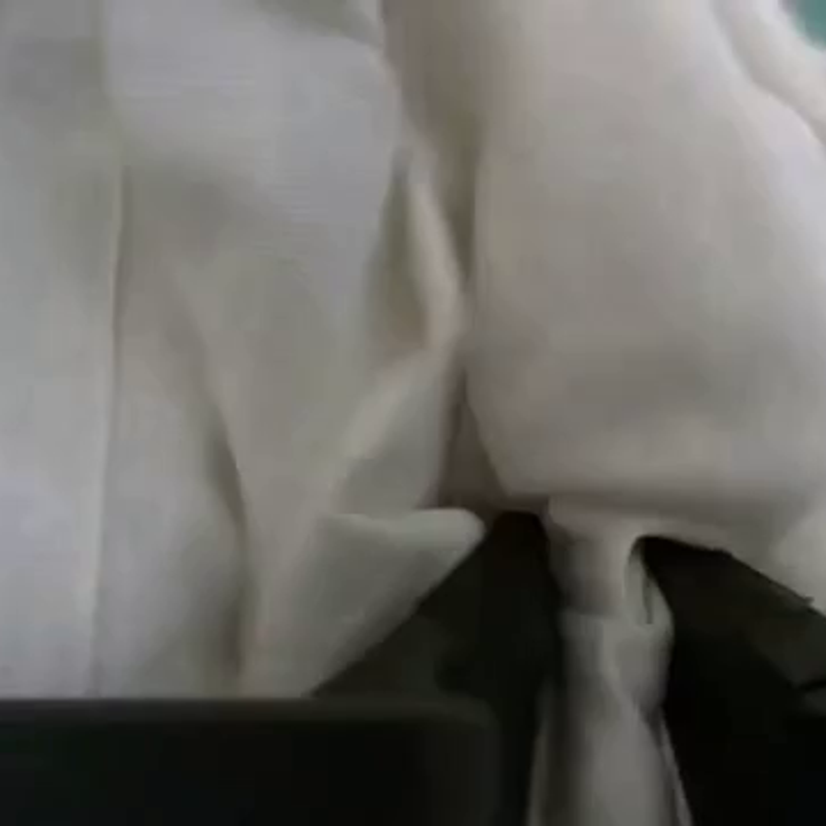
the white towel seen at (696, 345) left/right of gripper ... Right
